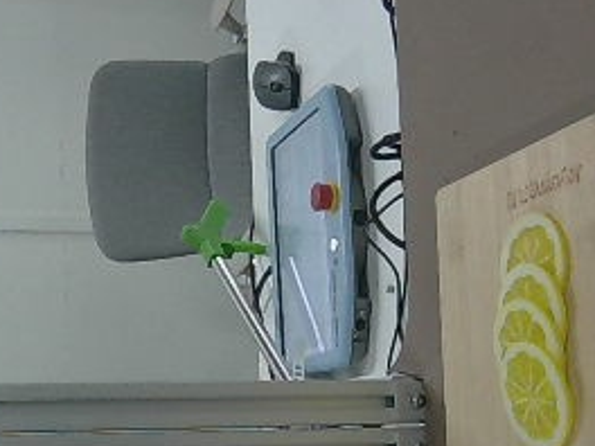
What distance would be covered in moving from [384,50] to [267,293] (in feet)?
1.270

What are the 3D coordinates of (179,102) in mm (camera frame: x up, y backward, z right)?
(249, -2198, -246)

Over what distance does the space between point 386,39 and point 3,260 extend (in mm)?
1748

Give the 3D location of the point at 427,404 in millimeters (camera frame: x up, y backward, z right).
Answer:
(-120, -695, 86)

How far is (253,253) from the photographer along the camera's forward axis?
1395 millimetres

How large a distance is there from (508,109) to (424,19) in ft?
0.442

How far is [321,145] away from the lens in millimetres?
1136

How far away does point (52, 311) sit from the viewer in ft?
8.507

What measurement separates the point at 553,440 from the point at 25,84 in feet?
7.845

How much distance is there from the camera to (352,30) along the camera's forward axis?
1146 millimetres

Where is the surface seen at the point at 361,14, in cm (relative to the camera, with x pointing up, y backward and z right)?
(21.5, -112.8, 6.5)

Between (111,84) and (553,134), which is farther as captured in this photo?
(111,84)

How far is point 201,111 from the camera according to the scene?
2205mm

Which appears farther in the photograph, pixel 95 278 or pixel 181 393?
pixel 95 278

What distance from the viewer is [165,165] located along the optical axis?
2140mm

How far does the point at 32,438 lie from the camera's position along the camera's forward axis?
2.026ft

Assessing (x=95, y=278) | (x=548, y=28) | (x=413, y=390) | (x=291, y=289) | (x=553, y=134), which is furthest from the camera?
(x=95, y=278)

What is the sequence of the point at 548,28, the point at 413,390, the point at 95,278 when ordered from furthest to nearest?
the point at 95,278 > the point at 413,390 > the point at 548,28

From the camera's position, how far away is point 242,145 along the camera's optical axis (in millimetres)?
2168

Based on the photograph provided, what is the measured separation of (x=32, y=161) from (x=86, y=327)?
17.79 inches

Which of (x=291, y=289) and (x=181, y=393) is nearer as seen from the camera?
(x=181, y=393)

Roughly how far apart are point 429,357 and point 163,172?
1.493 meters

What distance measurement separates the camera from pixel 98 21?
9.297 feet
